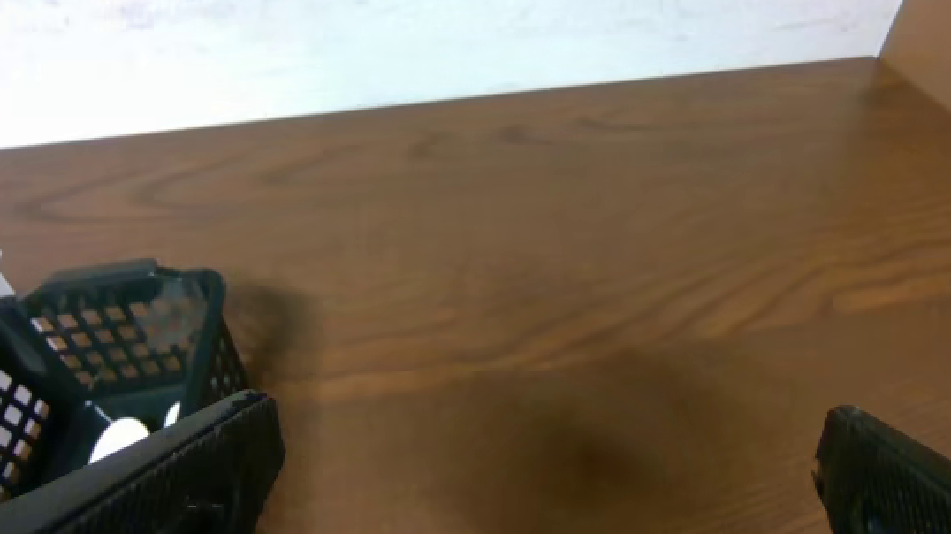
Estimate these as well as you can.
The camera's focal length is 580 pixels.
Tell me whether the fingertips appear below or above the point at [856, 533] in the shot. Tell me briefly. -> In the shot, the fingertips are above the point at [856, 533].
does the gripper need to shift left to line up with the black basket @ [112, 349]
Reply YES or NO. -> YES
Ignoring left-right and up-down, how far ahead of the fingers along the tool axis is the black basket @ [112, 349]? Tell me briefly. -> 195 mm.
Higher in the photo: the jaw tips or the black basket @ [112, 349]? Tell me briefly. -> In the photo, the black basket @ [112, 349] appears higher than the jaw tips.
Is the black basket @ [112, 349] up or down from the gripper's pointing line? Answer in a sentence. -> Go down.
